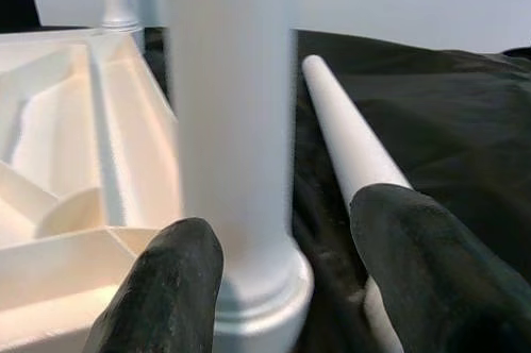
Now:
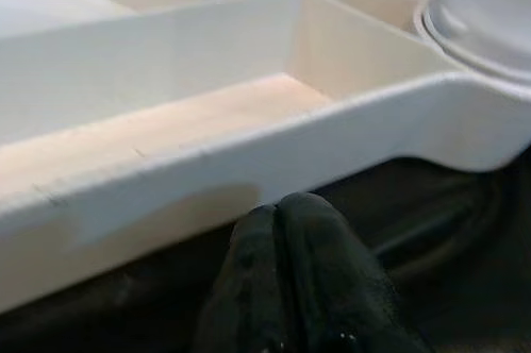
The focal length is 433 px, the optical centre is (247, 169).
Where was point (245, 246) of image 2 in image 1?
on the gripper
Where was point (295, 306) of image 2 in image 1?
on the gripper
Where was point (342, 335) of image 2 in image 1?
on the gripper
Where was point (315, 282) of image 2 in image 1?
on the gripper
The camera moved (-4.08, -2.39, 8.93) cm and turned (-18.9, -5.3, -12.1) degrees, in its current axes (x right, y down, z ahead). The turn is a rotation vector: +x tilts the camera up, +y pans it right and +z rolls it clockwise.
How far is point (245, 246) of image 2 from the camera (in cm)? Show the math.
In image 1: it moves with the camera, so can't triangulate
Depth by eye ≈ 7.4 cm
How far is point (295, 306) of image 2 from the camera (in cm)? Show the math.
In image 1: it moves with the camera, so can't triangulate
Depth by eye ≈ 6.3 cm
